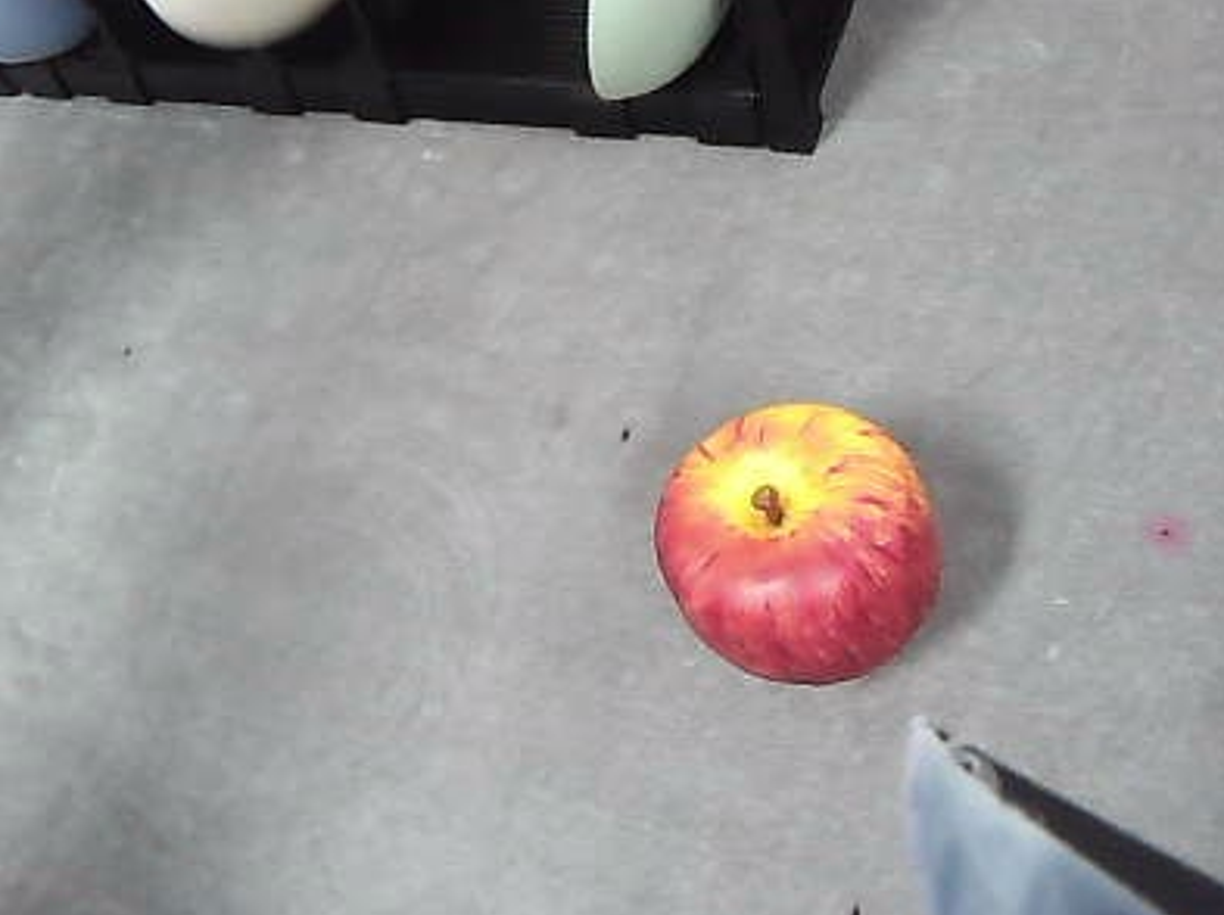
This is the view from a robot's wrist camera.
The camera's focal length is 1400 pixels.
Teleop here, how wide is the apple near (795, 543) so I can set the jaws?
2.7 in

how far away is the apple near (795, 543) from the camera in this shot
13.8 in

